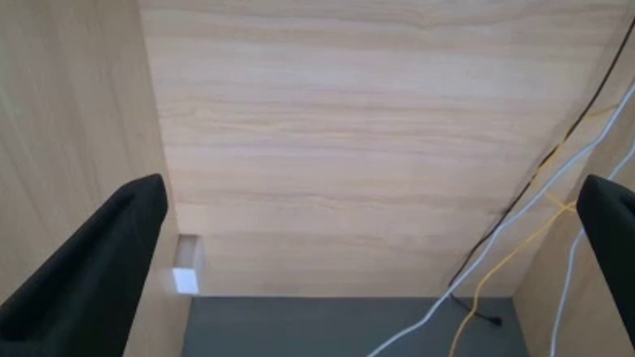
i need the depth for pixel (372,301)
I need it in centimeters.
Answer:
118.3 centimeters
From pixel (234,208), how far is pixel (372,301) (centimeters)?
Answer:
40.0 centimeters
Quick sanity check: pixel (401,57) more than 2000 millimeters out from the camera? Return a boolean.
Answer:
False
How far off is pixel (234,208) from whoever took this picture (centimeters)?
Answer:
99.2 centimeters
